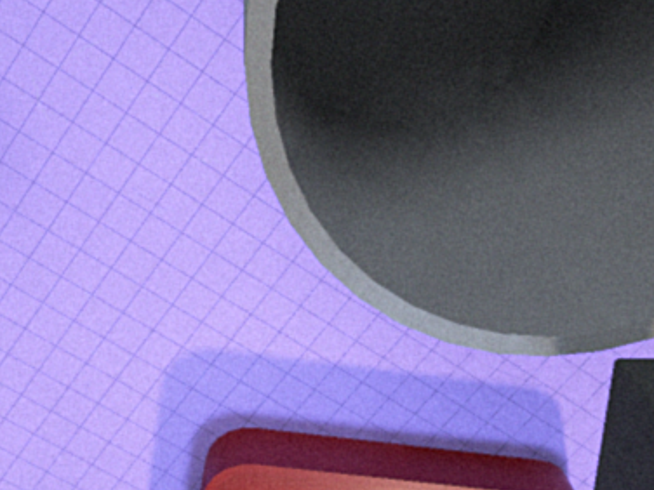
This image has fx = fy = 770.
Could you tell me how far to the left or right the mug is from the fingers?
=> right by 6.6 cm
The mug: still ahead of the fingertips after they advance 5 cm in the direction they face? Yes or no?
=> yes
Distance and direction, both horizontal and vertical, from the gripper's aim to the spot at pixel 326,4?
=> right by 1.4 cm, then up by 4.4 cm
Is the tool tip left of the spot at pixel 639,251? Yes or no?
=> yes
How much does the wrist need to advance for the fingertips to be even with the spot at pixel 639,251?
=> 1.9 cm
